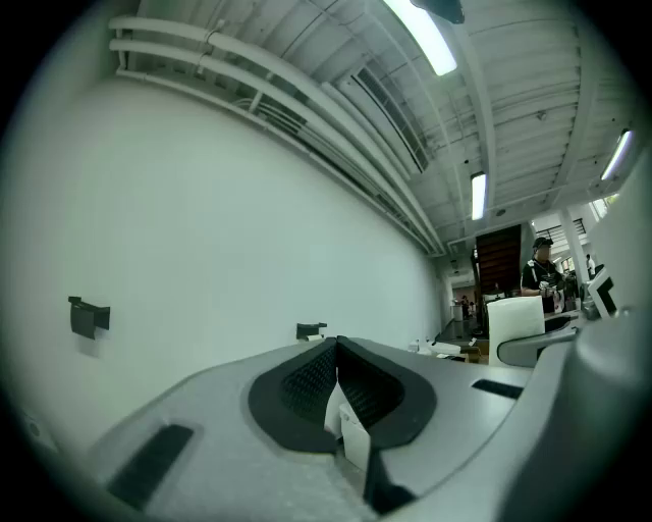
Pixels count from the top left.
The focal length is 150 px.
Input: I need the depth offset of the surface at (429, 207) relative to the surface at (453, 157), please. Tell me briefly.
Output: Something like 1.15 m.
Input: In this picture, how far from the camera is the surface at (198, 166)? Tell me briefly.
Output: Depth: 0.66 m.
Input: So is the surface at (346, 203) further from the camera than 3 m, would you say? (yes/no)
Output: no
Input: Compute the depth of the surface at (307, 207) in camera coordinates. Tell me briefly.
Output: That's 1.19 m.
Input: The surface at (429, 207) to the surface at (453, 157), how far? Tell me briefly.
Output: The distance is about 1.23 m.
